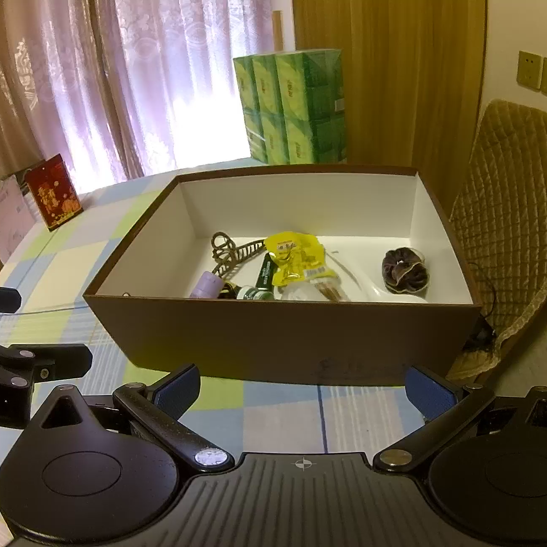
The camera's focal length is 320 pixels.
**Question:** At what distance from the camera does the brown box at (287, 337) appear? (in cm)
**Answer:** It's roughly 24.8cm from the lens.

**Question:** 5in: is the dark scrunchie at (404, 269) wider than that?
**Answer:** No

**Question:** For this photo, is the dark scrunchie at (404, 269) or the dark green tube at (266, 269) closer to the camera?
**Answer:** The dark scrunchie is nearer the lens.

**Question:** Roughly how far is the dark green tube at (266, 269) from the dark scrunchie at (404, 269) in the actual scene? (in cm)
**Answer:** 17.5cm

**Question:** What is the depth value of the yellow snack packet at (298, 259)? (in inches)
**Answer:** 16.1in, roughly.

